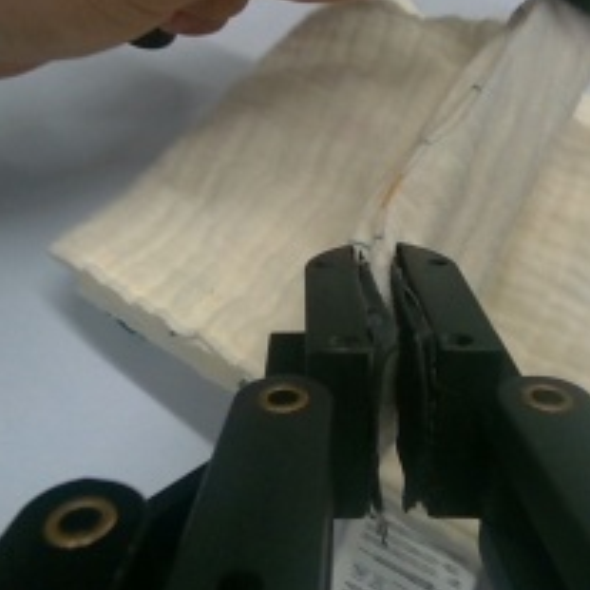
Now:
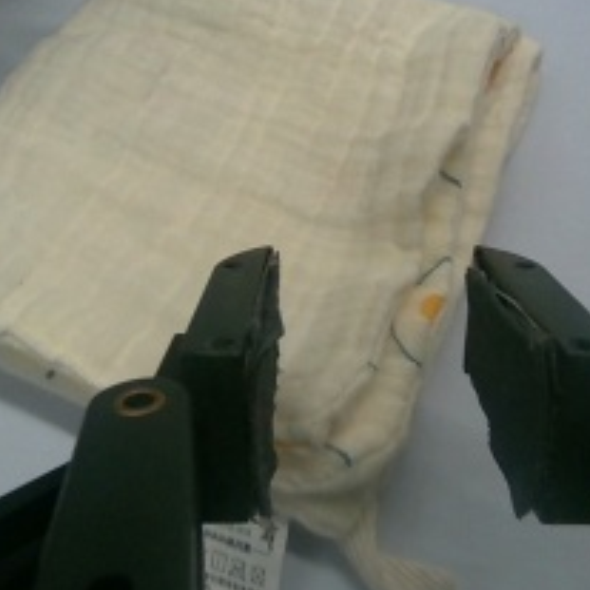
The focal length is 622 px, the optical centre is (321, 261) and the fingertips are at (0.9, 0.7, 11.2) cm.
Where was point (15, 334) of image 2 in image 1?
[203, 338]
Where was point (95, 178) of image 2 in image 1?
[277, 197]
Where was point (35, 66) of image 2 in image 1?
[230, 100]
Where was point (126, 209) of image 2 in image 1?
[306, 226]
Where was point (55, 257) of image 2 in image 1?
[241, 268]
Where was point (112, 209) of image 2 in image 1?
[293, 226]
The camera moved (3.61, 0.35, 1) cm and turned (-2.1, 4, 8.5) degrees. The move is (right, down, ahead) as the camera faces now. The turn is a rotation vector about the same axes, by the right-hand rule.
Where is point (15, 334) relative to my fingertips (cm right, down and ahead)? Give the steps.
Same point in image 1: (203, 338)
Lens distortion: small
With the camera's turn undone = (203, 338) rotated by (2.1, -4, -8.5) degrees = (169, 336)
Parallax in x = 169 − 15 = 154 px
Pixels from centre = 169 − 321 = -152 px
Depth = (focal length × move right − pixels from centre × move ahead) ÷ parallax = (622 × 3.61 − (-152) × 1) ÷ 154 = (2245.42 − (-152)) ÷ 154 = 2397.42 ÷ 154 = 15.6 cm
Right of the camera = (x − centre x) × depth ÷ focal length = (15 − 321) × 15.6 ÷ 622 = -7.7 cm
Down from the camera = (y − centre y) × depth ÷ focal length = (334 − 261) × 15.6 ÷ 622 = 1.8 cm
Offset = (right, down, depth) − fingertips = (-7.7, 1.8, 15.6) − (0.9, 0.7, 11.2) = (-8.6, 1.1, 4.4) cm
Between the fingers? no
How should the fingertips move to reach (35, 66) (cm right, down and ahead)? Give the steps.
Same point in image 1: (230, 100)
Lens distortion: small
With the camera's turn undone = (230, 100) rotated by (2.1, -4, -8.5) degrees = (159, 92)
Parallax in x = 159 − 35 = 124 px
Pixels from centre = 159 − 321 = -162 px
Depth = (focal length × move right − pixels from centre × move ahead) ÷ parallax = (622 × 3.61 − (-162) × 1) ÷ 124 = (2245.42 − (-162)) ÷ 124 = 2407.42 ÷ 124 = 19.4 cm
Right of the camera = (x − centre x) × depth ÷ focal length = (35 − 321) × 19.4 ÷ 622 = -8.9 cm
Down from the camera = (y − centre y) × depth ÷ focal length = (66 − 261) × 19.4 ÷ 622 = -6.1 cm
Offset = (right, down, depth) − fingertips = (-8.9, -6.1, 19.4) − (0.9, 0.7, 11.2) = (-9.8, -6.8, 8.2) cm
Between the fingers? no
